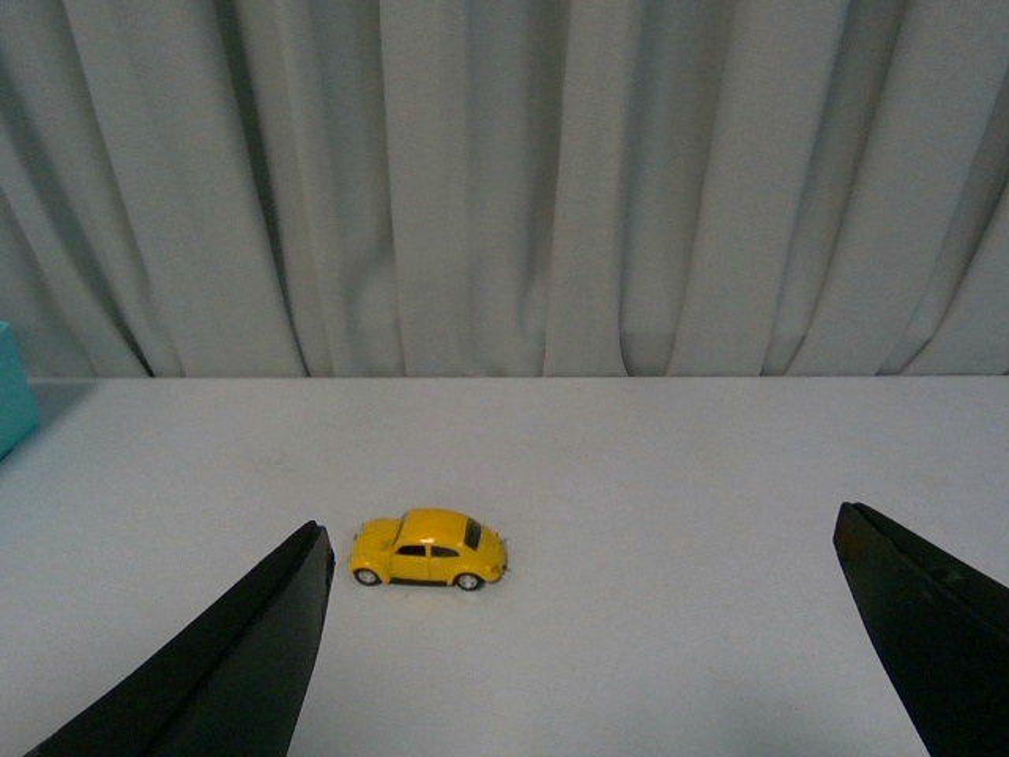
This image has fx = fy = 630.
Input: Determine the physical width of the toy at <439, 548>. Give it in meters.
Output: 0.047
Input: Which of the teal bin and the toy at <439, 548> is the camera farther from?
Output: teal bin
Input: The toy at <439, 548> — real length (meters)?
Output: 0.099
